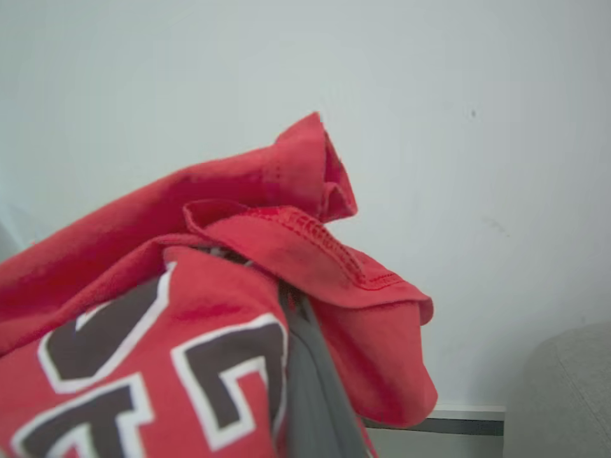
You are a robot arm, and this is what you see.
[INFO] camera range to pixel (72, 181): 26 inches
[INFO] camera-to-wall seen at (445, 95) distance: 18 inches
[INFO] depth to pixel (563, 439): 14 inches
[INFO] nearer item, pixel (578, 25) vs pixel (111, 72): pixel (578, 25)
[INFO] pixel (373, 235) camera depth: 21 inches
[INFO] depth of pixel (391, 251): 21 inches
